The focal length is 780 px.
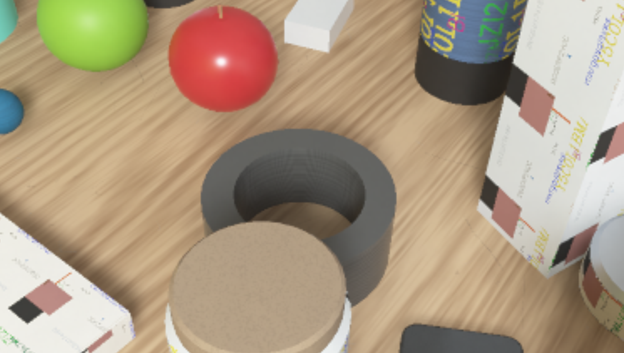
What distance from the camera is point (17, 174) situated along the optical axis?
0.532m

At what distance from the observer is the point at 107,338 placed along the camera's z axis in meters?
0.424

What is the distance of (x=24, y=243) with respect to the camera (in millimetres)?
461

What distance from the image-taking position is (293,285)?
32.5cm

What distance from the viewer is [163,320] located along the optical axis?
0.452 meters

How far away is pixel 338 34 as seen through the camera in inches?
25.82
